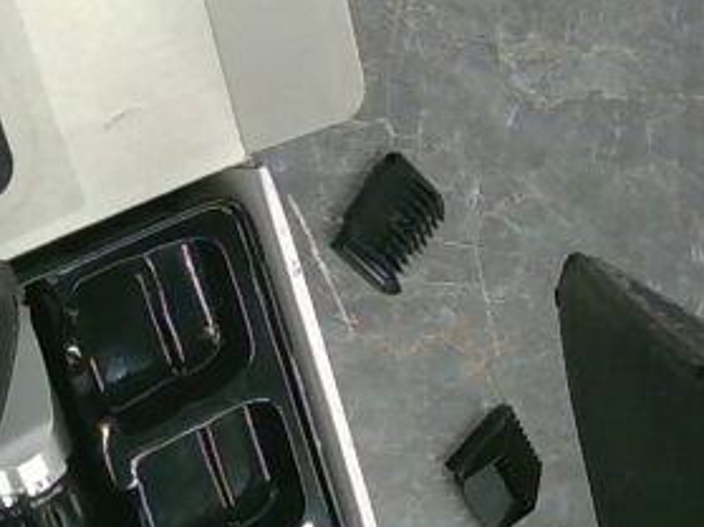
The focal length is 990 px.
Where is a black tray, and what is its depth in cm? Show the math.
Position in the image: (162, 336)
Edges: (119, 504), (316, 442)
Size in the image = √((316 − 119)² + (504 − 442)²) = 207 px
True size ≈ 6.9 cm
Depth = focal length × true size ÷ size in the image = 990 × 6.9 ÷ 207 = 33.0 cm
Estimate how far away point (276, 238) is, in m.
0.321
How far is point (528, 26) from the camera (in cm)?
46.7
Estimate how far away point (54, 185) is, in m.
0.277
